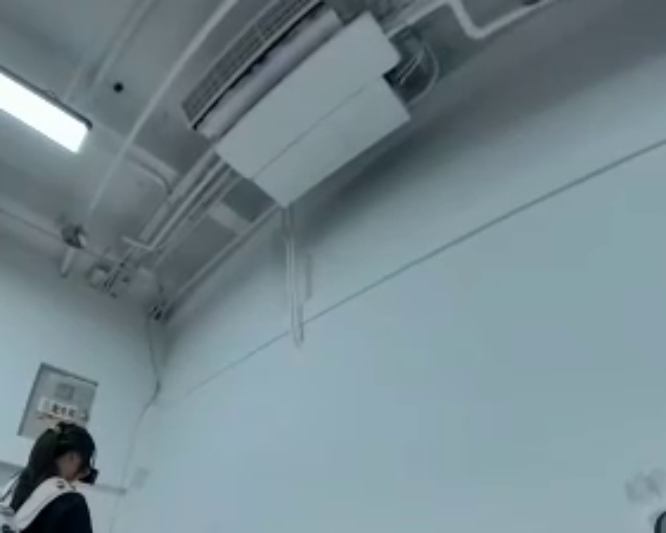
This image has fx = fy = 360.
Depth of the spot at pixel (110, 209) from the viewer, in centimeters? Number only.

259.3

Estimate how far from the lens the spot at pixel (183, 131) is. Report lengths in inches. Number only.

91.9

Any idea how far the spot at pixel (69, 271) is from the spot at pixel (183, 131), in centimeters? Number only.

152.1

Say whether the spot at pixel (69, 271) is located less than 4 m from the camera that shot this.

yes

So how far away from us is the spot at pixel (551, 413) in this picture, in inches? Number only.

30.6

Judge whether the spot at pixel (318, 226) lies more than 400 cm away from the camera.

no

